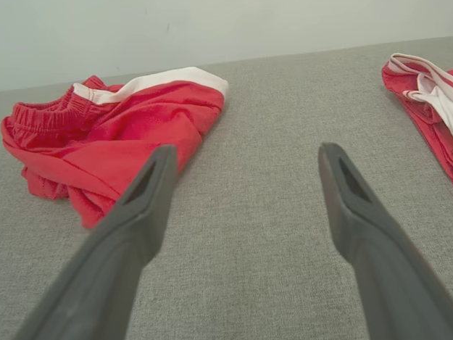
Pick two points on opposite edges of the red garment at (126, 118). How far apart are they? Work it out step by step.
True span ≈ 17.6 cm
Edge pixels: (27, 182), (202, 70)
Apparent span = √((202 - 27)² + (182 - 70)²) = 208 px
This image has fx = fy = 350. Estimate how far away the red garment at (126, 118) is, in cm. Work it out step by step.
Distance = focal length × true span / apparent span = 350 × 17.6 / 208 = 29.6 cm
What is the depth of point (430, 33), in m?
0.67
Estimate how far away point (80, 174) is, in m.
0.23
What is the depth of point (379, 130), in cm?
30.9
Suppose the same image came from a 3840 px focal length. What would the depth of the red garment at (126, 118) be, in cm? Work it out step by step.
Distance = focal length × true span / apparent span = 3840 × 17.6 / 208 = 324.9 cm
